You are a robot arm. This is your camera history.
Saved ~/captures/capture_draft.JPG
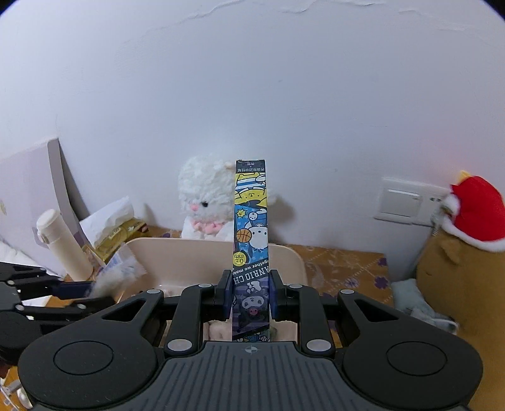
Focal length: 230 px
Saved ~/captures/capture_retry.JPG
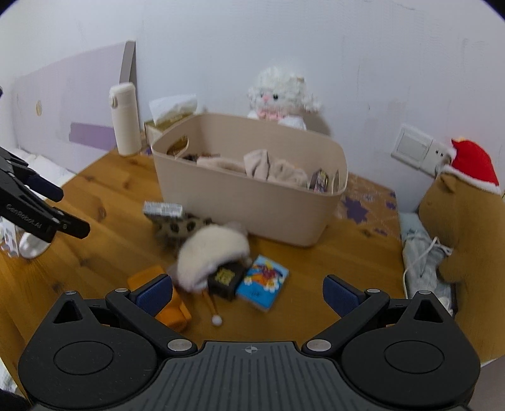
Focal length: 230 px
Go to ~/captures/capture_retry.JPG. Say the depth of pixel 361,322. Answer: 67mm.
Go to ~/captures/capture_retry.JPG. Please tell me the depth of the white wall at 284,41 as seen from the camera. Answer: 422mm.
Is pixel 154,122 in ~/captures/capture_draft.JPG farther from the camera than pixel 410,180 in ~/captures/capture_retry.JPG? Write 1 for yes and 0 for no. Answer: 0
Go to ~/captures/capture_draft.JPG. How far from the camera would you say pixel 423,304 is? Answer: 309mm.
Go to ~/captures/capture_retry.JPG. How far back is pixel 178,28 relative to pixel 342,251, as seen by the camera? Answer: 115mm.
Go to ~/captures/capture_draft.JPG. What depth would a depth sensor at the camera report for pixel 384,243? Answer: 431mm.
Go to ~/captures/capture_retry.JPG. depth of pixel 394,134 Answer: 445mm.
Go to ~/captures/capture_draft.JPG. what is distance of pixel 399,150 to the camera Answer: 292mm.
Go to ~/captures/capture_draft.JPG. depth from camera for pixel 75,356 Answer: 42mm.
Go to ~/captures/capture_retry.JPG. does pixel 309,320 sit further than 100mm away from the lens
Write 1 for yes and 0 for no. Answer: 1
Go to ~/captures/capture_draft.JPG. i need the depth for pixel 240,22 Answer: 257mm.
